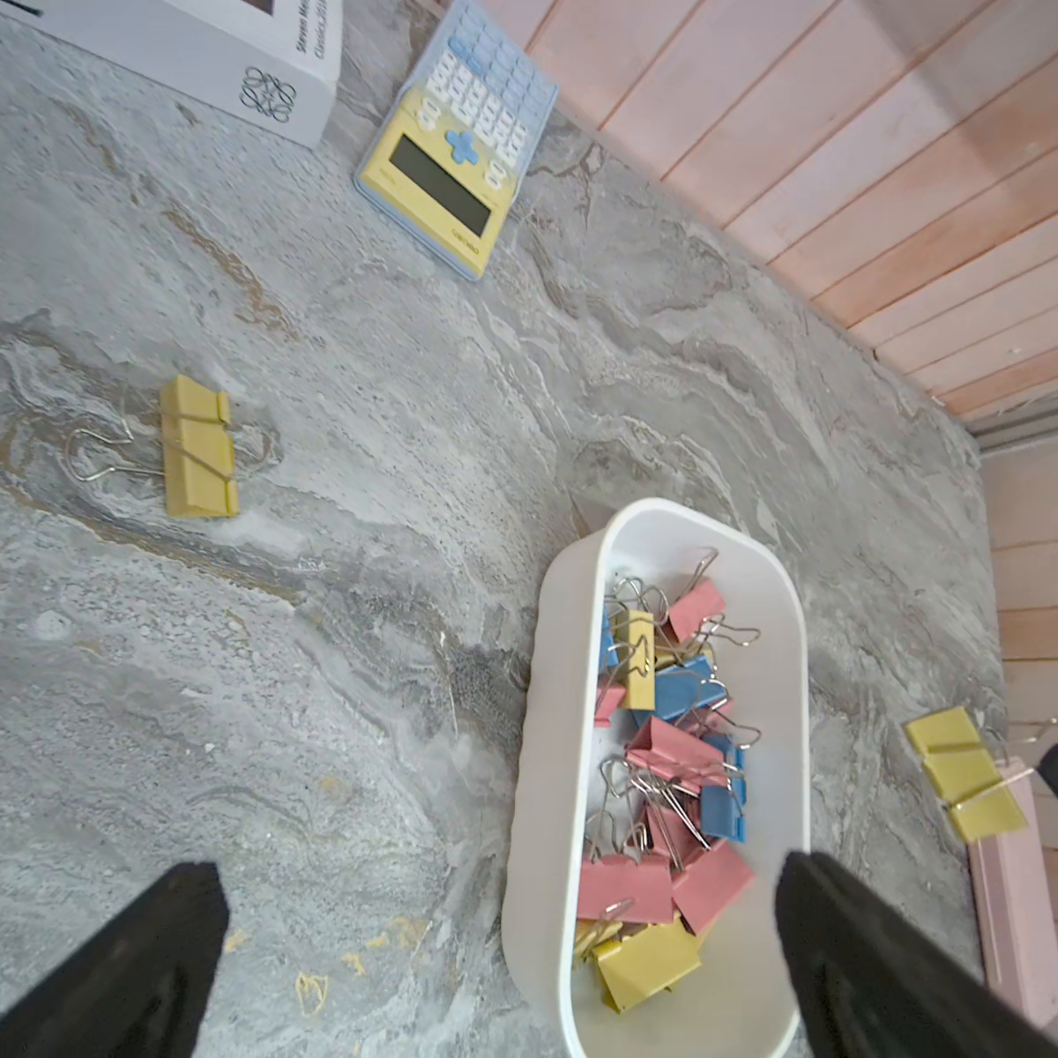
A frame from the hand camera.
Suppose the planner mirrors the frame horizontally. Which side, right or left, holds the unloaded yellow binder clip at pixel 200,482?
right

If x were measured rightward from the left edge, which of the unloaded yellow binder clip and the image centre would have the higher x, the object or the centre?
the centre

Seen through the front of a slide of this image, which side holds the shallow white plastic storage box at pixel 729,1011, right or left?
right

